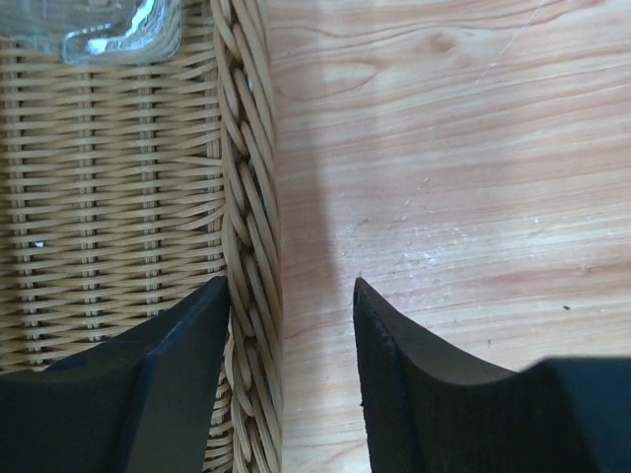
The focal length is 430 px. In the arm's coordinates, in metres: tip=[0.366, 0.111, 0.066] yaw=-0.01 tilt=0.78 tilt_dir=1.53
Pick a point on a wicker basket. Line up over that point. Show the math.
Wicker basket: at (83, 192)
Where the gripper would land: (288, 289)
Error right in the picture ≈ -0.088 m
Error up in the picture ≈ 0.034 m
Picture right, in the arm's axes = (cos(yaw), sin(yaw)) = (cos(-0.01), sin(-0.01)) = (1.000, -0.010)
Picture up, in the arm's axes = (-sin(yaw), cos(yaw)) = (0.010, 1.000)
Move = error right × picture right + error up × picture up = -0.088 × (1.000, -0.010) + 0.034 × (0.010, 1.000) = (-0.088, 0.035) m
Goal = tip + move = (0.366, 0.111) + (-0.088, 0.035) = (0.278, 0.146) m
Distance to move = √((-0.088)² + 0.035²) = 0.095 m
Lined up already (within 0.02 m)? 0.095 ≥ 0.02, so no
